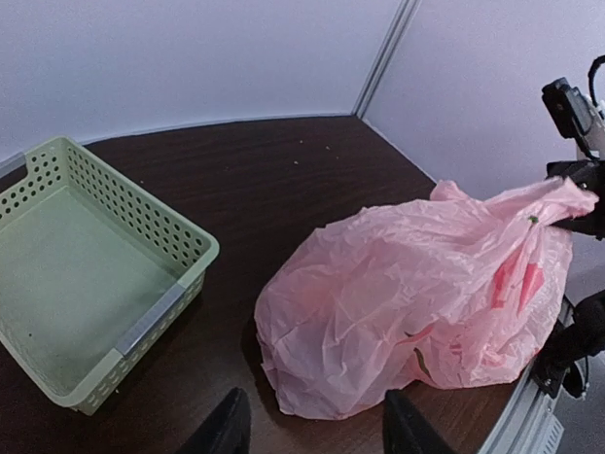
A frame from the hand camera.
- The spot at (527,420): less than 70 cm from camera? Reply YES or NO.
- YES
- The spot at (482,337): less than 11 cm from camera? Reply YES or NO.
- NO
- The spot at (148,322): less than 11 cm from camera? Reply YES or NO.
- NO
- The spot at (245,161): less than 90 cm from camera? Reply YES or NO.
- YES
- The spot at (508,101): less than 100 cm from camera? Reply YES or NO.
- YES
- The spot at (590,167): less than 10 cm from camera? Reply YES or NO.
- NO
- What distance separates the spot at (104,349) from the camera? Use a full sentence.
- From the lens, the spot at (104,349) is about 26.9 cm away.
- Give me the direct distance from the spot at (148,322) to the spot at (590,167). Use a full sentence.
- The real-world distance between the spot at (148,322) and the spot at (590,167) is approximately 39.1 cm.
